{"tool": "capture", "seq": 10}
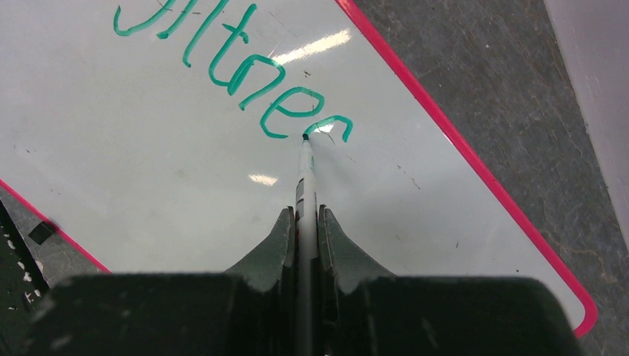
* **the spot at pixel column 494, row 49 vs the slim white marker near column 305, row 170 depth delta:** 11.0 inches
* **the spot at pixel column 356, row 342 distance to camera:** 1.2 inches
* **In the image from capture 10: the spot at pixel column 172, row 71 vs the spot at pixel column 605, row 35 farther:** The spot at pixel column 605, row 35
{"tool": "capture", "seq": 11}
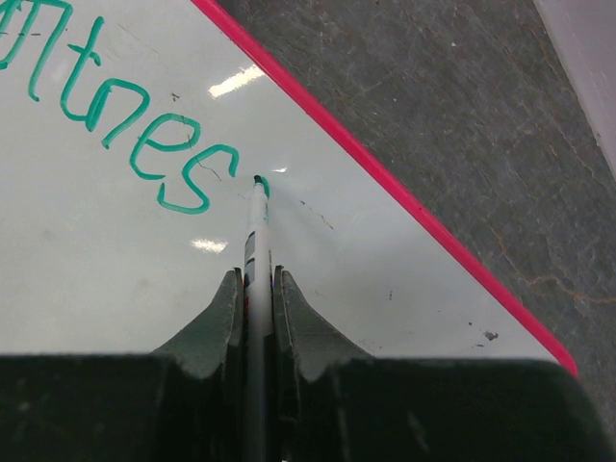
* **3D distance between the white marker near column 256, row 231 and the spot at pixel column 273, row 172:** 1.6 inches
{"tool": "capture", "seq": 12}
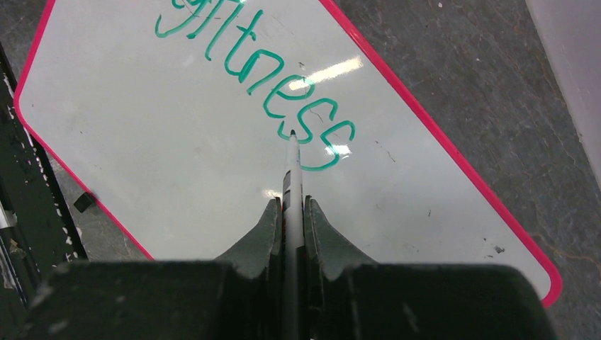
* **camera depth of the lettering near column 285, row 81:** 8.2 inches
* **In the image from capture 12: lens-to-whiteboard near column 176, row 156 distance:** 10.3 inches
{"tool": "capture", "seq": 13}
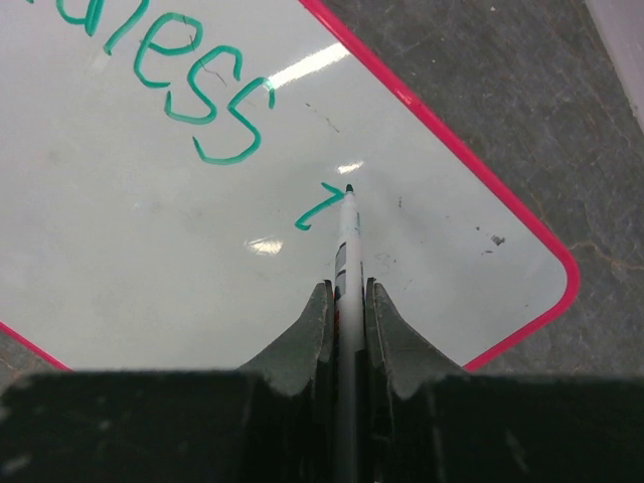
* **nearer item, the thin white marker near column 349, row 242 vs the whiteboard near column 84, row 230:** The thin white marker
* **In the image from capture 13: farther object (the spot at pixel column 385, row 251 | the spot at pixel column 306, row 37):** The spot at pixel column 385, row 251
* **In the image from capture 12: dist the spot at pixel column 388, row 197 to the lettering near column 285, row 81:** 4.2 inches
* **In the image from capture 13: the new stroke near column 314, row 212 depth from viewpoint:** 8.6 inches
